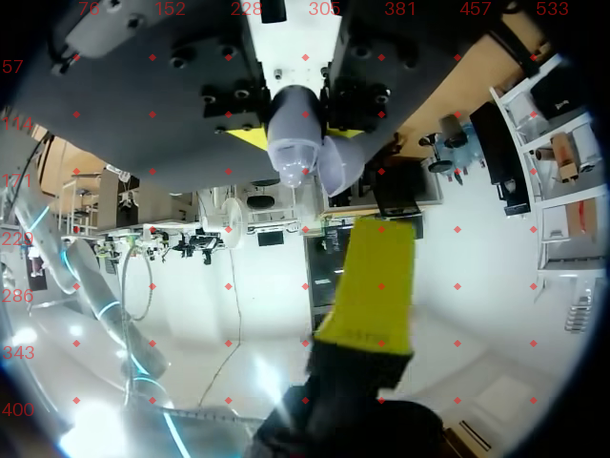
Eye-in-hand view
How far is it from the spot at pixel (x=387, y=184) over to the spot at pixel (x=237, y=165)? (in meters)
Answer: The segment joining the spot at pixel (x=387, y=184) and the spot at pixel (x=237, y=165) has a length of 1.61 m.
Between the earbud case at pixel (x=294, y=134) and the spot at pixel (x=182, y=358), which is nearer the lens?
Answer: Of the spot at pixel (x=182, y=358) and the earbud case at pixel (x=294, y=134), the shallower in depth is the earbud case at pixel (x=294, y=134).
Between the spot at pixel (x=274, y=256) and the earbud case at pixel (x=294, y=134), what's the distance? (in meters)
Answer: Measured point to point, the spot at pixel (x=274, y=256) and the earbud case at pixel (x=294, y=134) are 2.72 m apart.
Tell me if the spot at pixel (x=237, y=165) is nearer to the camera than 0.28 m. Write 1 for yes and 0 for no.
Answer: 0
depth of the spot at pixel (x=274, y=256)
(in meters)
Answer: The spot at pixel (x=274, y=256) appears at a camera distance of 2.74 m.
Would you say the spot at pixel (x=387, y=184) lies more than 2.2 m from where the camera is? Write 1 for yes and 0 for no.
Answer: 0
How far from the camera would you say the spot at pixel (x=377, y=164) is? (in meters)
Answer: Seen from the camera, the spot at pixel (x=377, y=164) lies at a depth of 1.91 m.
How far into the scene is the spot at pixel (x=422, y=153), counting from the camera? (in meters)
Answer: Along the camera's viewing axis, the spot at pixel (x=422, y=153) is 2.14 m out.
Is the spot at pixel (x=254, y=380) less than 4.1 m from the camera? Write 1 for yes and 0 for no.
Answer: 1
